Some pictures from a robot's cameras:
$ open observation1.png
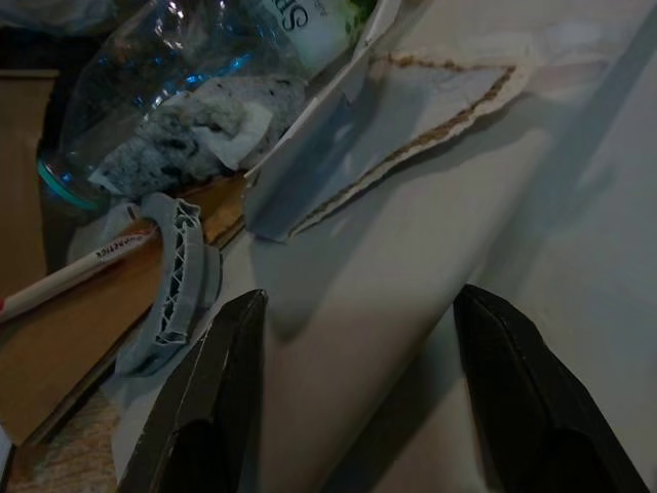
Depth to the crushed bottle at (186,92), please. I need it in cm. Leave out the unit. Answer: 14.5
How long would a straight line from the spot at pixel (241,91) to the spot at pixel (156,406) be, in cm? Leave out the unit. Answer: 11.1
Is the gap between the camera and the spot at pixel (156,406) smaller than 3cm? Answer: no
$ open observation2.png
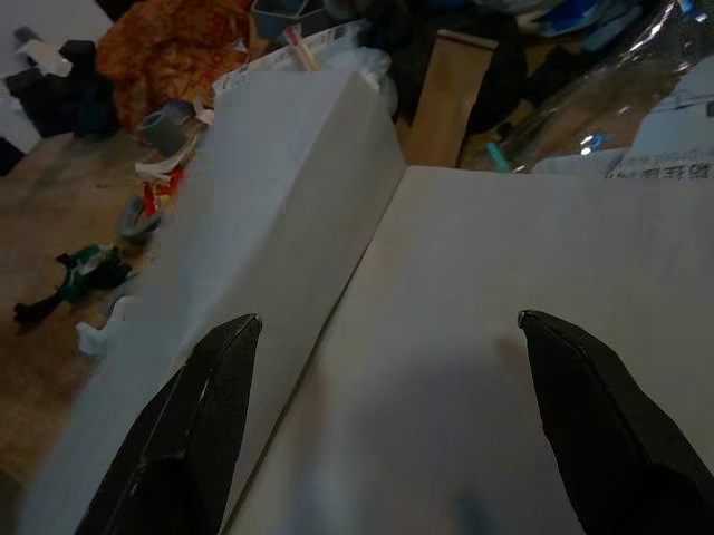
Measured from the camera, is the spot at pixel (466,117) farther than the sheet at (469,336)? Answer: yes
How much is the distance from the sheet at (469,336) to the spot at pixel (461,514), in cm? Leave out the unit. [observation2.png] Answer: 5.2
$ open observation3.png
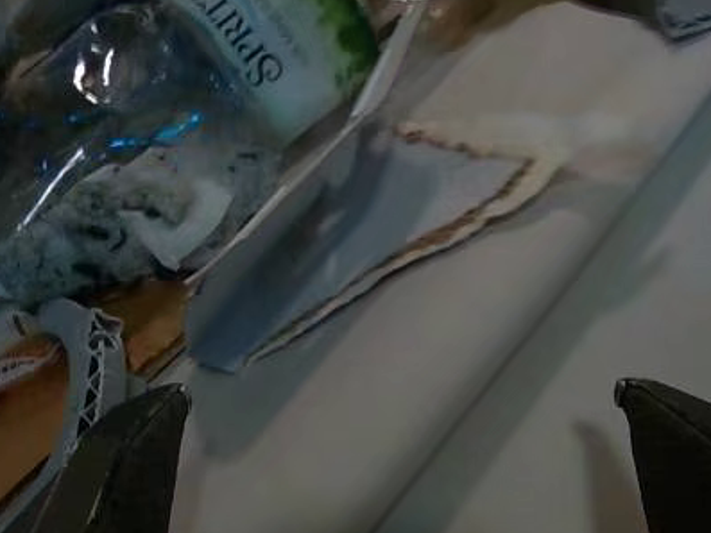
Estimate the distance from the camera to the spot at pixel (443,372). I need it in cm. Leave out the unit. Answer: 13.0
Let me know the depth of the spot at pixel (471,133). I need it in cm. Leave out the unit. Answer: 17.1
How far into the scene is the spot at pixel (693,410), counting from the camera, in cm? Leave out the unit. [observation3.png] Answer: 9.3
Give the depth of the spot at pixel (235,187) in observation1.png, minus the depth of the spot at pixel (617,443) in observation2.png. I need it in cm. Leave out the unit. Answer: 8.7
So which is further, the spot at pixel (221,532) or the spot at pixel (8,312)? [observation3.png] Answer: spot at pixel (8,312)
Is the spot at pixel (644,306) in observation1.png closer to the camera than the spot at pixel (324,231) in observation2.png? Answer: yes
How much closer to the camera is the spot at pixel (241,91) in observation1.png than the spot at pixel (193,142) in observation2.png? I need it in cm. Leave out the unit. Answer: 31.1
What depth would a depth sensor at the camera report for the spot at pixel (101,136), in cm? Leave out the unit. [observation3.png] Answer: 18.3
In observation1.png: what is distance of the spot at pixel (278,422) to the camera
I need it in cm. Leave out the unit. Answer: 9.2
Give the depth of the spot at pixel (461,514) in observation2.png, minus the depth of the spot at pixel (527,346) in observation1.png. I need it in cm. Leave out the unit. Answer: 3.4
